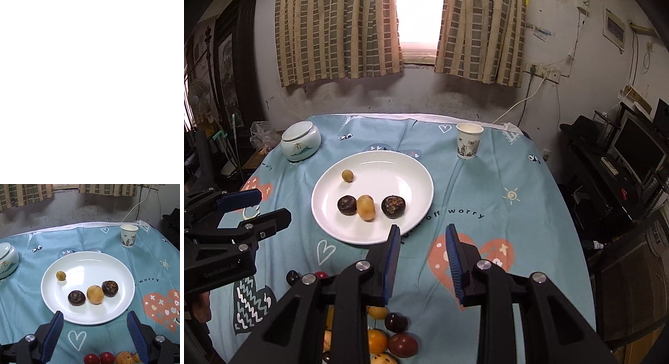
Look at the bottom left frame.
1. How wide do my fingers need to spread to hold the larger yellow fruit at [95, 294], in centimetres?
I'd say 4.2 cm.
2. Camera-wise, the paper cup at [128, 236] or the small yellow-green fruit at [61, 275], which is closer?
The small yellow-green fruit, I think.
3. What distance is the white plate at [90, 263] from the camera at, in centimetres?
Its depth is about 42.5 cm.
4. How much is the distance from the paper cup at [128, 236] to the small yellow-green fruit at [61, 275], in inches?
Around 11.7 in.
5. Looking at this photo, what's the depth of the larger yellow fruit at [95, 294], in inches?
The larger yellow fruit at [95, 294] sits about 12.4 in away.
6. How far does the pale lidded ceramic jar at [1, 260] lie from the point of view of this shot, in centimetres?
Roughly 33.9 cm.
